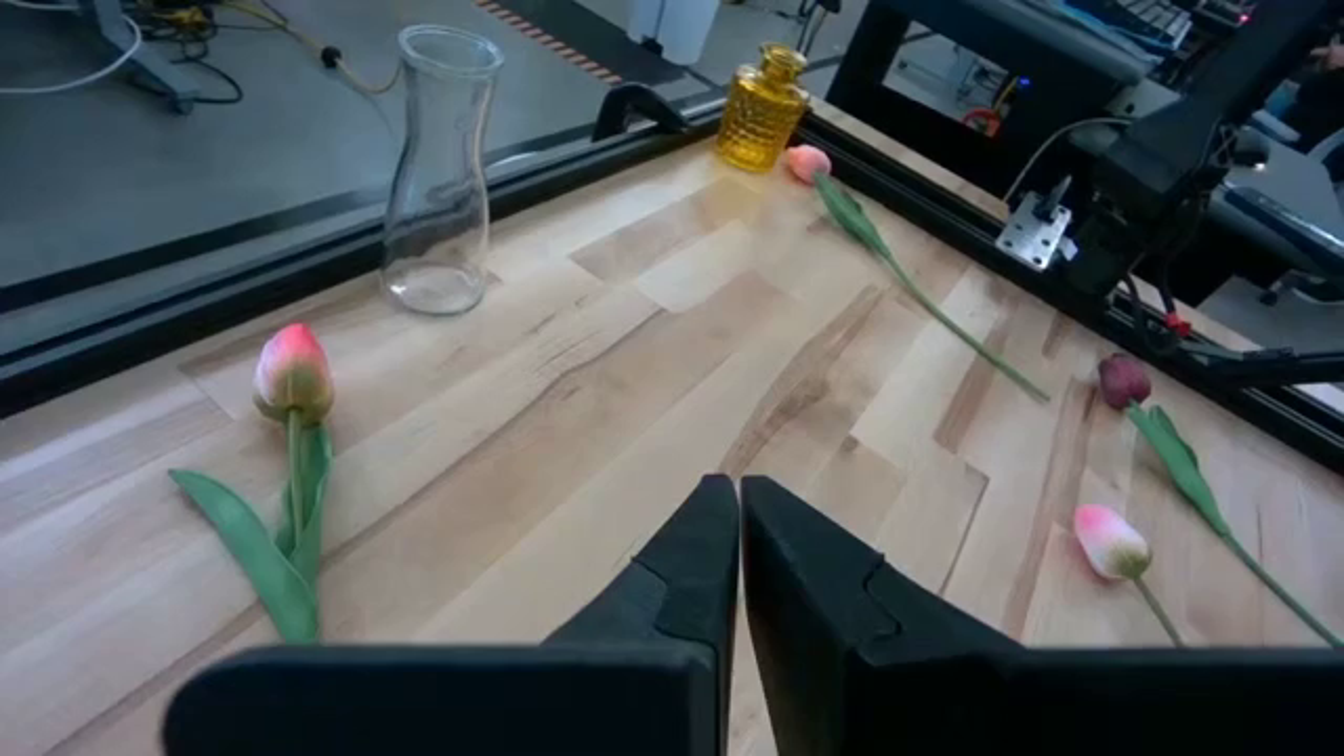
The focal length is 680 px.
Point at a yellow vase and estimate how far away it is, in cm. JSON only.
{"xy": [767, 97], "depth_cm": 59.2}
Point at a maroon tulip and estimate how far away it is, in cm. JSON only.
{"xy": [1126, 387], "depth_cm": 52.2}
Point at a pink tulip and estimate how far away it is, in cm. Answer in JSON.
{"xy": [290, 385], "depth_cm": 29.4}
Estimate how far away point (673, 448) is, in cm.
36.9
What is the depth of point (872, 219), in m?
0.640
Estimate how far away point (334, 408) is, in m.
0.324
